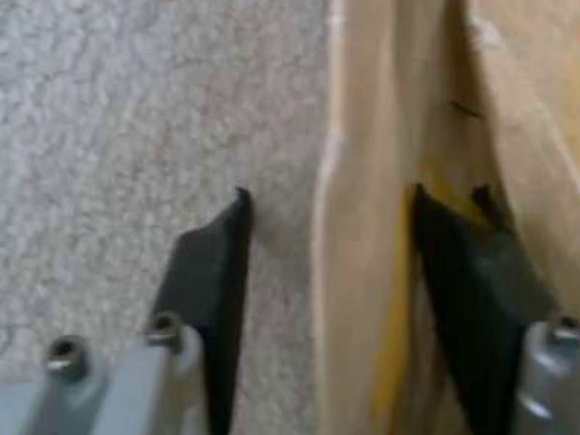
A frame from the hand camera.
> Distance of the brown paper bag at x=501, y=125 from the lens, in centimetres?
12.0 cm
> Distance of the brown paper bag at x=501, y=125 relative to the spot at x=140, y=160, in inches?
3.7 in
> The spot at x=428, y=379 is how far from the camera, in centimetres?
12.2 cm
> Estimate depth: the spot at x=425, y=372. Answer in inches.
4.8 in
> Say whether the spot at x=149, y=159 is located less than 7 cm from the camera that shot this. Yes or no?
No
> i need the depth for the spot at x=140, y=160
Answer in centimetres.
12.7 cm
